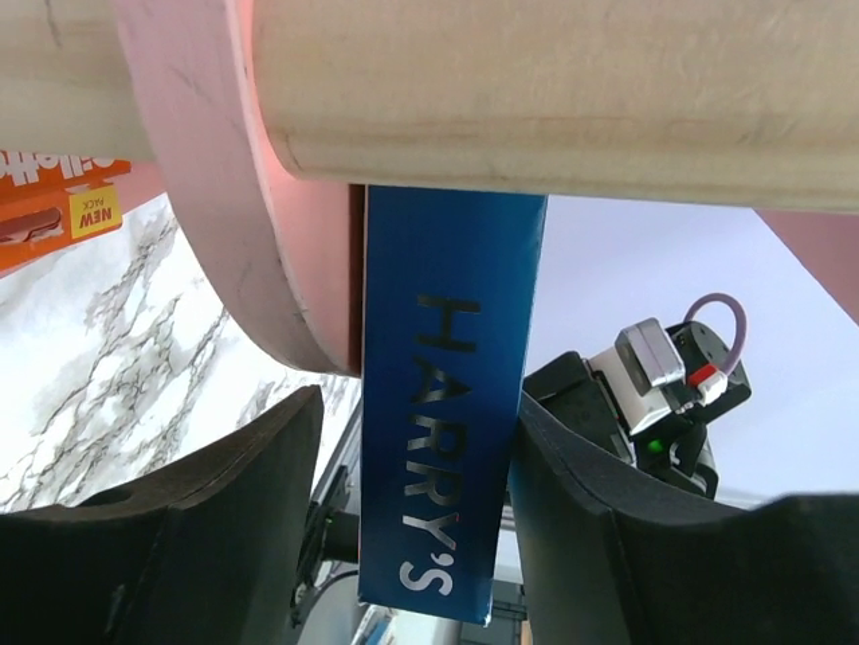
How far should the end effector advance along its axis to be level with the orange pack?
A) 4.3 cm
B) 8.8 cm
B
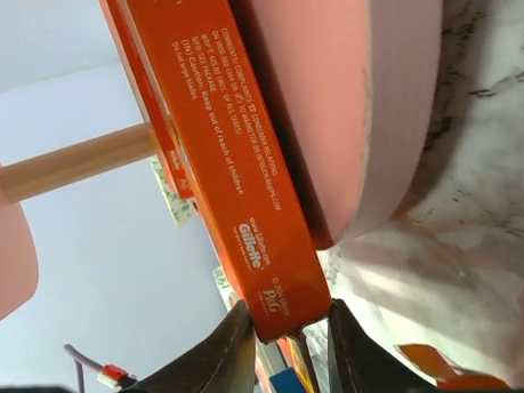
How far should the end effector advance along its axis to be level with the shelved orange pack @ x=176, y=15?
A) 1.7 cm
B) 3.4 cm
B
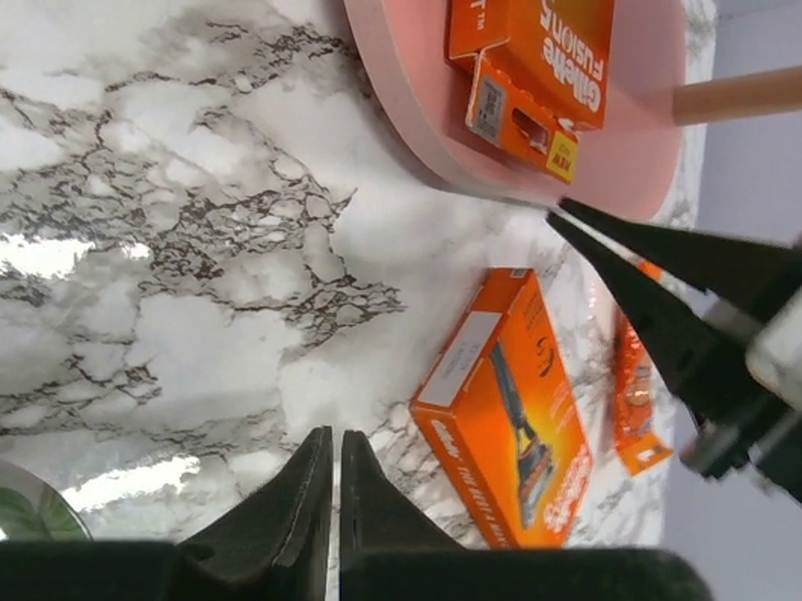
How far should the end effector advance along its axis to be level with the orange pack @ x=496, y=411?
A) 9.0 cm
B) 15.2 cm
A
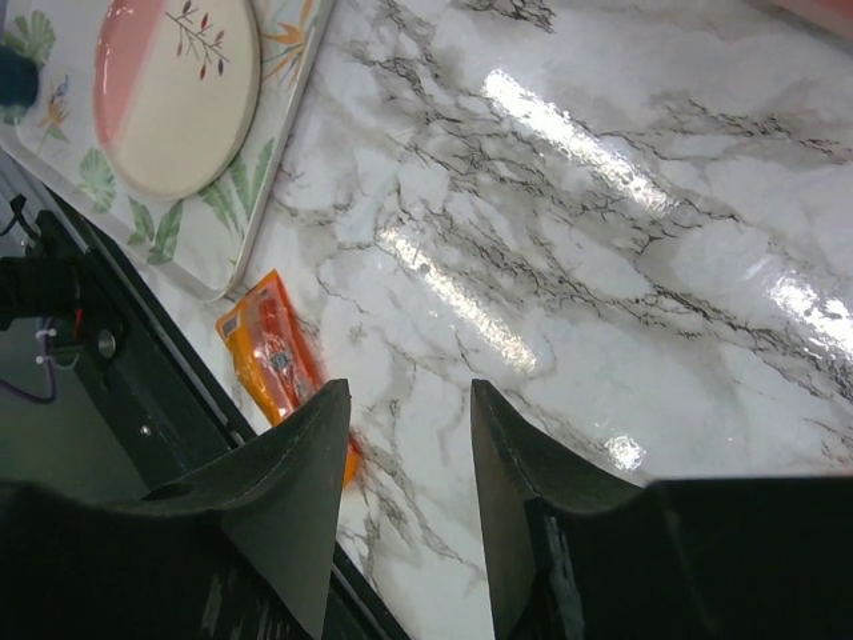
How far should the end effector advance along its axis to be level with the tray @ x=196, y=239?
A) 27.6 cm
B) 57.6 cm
A
